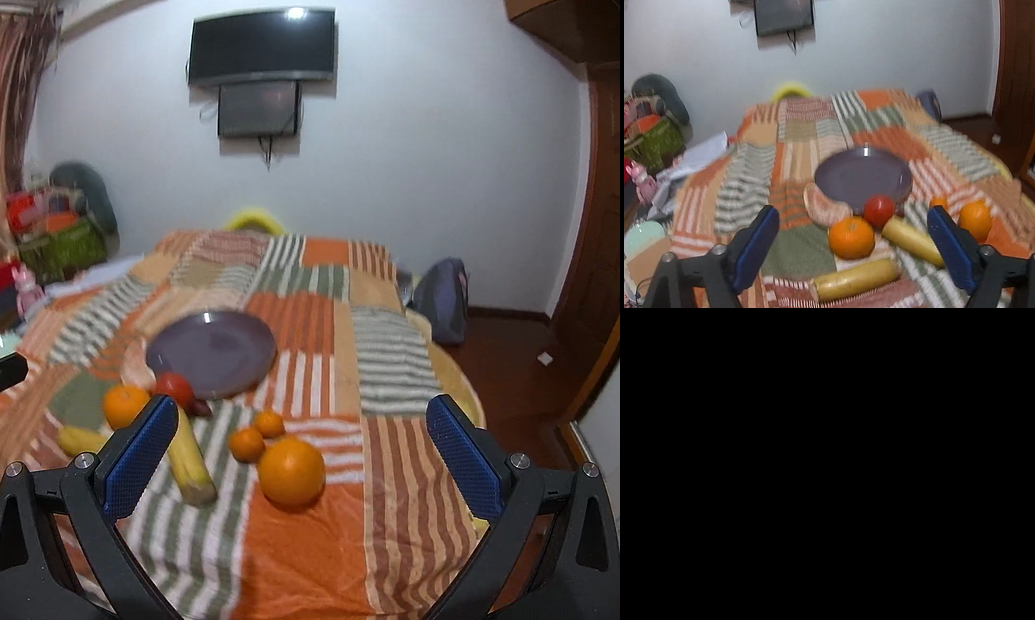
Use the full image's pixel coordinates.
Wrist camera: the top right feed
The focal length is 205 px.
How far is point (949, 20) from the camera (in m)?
1.409
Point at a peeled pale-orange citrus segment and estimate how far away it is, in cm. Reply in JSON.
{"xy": [825, 209], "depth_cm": 32.6}
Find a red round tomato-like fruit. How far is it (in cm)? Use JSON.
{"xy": [879, 211], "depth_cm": 28.9}
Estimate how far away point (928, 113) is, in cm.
153.4
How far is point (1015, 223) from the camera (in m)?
0.279
